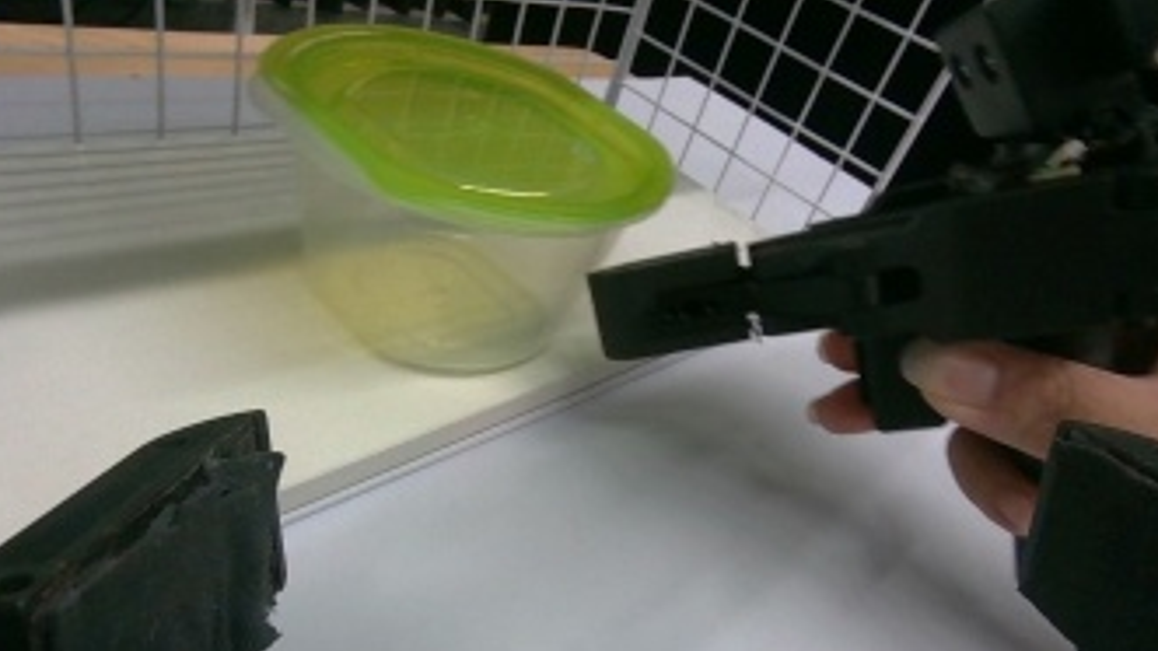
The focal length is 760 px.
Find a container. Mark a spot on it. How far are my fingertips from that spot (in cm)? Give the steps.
Where the fingertips would meet: pixel (645, 467), depth ≈ 11.4 cm
Container: pixel (463, 190), depth ≈ 16.9 cm
Forward = object depth - fingertip depth = 16.9 - 11.4 = 5.5 cm
Right of the fingertips ≈ -3.6 cm
Down from the fingertips ≈ -5.8 cm
Distance = √(forward² + right² + down²) = √(5.5² + (-3.6)² + (-5.8)²) = 8.8 cm
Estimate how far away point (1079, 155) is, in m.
0.163
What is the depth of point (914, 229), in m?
0.156
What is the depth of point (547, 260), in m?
0.192
